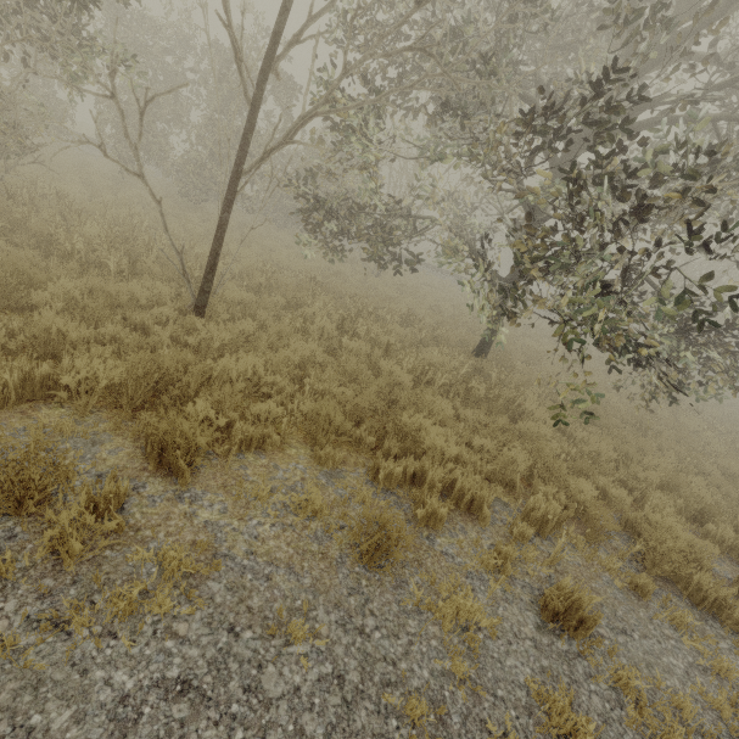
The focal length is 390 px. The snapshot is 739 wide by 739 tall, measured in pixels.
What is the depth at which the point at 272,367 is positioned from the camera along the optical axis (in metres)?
6.01

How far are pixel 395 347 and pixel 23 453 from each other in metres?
7.02

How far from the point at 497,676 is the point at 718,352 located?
9111mm

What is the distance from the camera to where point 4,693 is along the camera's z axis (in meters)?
2.03

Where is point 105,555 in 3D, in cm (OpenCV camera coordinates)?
(-194, 136, 284)

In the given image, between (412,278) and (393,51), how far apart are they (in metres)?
18.2

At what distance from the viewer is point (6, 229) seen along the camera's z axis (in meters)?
7.13

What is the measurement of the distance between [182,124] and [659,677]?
2120 cm

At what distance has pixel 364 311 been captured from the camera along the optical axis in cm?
1030

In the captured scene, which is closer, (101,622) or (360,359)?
(101,622)

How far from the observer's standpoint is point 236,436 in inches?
171

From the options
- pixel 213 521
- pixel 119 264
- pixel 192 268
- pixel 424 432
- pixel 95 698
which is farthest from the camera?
pixel 192 268

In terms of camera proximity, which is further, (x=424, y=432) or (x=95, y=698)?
(x=424, y=432)

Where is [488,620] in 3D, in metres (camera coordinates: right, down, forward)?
(1.07, 2.26, 3.52)

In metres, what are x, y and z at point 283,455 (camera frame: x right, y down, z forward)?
(-1.05, 1.05, 4.70)

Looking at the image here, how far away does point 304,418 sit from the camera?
18.6 ft

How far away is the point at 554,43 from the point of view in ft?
31.6

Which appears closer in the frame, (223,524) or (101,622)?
(101,622)

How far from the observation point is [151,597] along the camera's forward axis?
8.88 feet

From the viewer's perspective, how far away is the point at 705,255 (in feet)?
13.2

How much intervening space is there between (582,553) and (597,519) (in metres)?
0.56

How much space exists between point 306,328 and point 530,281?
15.6 feet

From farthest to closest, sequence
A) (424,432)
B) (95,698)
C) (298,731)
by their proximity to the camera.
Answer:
(424,432) → (298,731) → (95,698)
